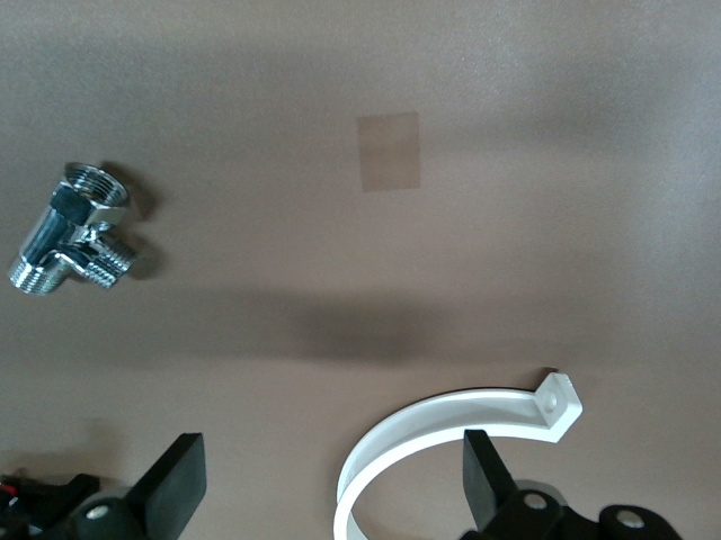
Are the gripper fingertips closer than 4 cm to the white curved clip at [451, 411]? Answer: Nope.
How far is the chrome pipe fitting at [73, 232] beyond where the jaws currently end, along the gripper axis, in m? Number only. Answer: 0.010
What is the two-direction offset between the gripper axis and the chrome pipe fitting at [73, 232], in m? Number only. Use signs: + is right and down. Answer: (-0.102, -0.078)
